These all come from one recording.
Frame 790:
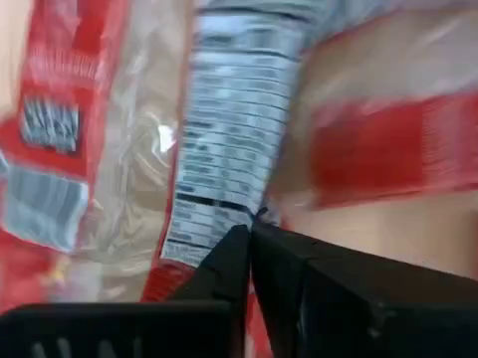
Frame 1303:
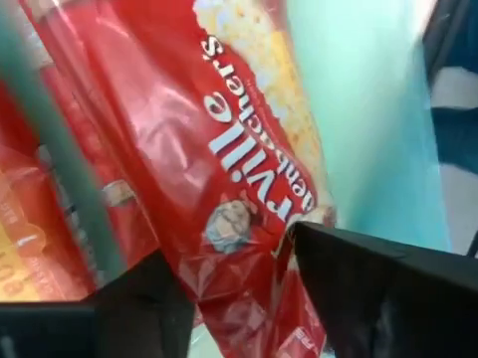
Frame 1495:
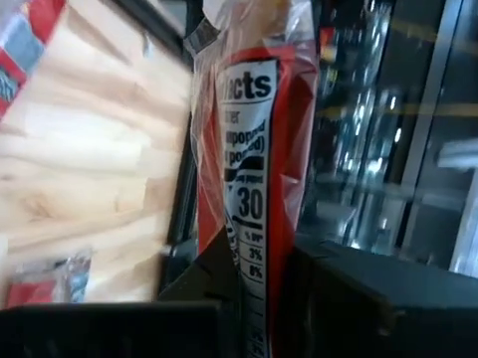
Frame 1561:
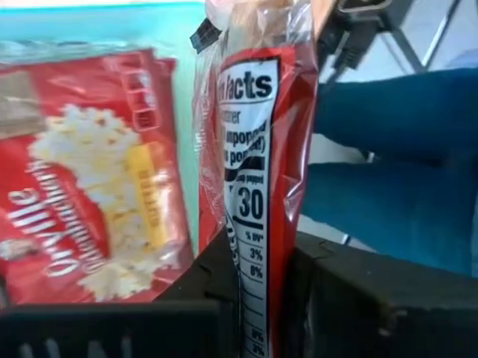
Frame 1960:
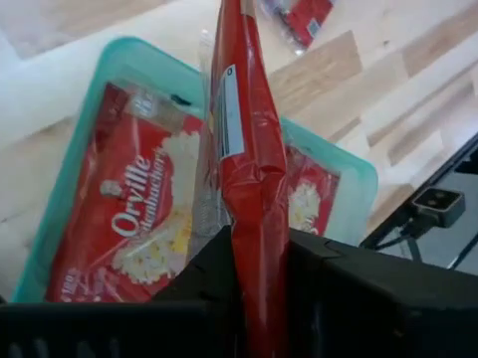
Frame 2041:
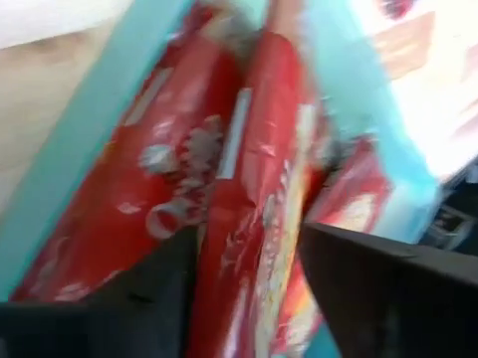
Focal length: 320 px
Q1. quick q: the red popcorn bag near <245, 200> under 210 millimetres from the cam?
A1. Yes

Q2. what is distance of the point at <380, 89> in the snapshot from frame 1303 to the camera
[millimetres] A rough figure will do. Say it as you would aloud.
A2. One hundred ninety-eight millimetres

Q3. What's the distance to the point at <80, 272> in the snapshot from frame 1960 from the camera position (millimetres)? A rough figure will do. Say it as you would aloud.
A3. Two hundred millimetres

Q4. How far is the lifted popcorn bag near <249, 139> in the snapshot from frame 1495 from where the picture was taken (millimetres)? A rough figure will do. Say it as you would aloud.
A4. Sixty-eight millimetres

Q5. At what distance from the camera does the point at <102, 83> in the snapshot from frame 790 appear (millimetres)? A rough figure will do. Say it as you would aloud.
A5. One hundred forty-six millimetres

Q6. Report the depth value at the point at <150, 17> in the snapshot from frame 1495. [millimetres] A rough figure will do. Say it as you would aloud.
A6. Three hundred eighty-one millimetres

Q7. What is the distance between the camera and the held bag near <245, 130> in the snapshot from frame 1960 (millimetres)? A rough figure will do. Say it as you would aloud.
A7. Eighty-three millimetres

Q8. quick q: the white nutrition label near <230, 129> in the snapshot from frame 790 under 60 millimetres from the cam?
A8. No

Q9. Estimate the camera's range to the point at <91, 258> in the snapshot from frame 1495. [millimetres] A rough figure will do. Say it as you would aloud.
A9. Three hundred eighty-five millimetres

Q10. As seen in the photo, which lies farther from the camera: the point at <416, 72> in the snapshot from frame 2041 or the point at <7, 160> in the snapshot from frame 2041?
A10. The point at <416, 72> in the snapshot from frame 2041

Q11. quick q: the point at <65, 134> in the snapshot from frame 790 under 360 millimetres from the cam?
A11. Yes

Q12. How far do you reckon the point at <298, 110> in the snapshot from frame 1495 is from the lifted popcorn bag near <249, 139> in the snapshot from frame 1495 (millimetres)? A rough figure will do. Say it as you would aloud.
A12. Twelve millimetres

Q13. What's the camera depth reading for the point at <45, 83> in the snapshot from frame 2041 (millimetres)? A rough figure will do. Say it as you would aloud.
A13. One hundred fifteen millimetres

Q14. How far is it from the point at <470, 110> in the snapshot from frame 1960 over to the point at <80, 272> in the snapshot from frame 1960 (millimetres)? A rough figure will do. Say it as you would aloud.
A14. Five hundred eighty-six millimetres

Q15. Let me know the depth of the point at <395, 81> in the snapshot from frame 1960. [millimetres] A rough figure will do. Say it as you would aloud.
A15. Four hundred thirty-six millimetres

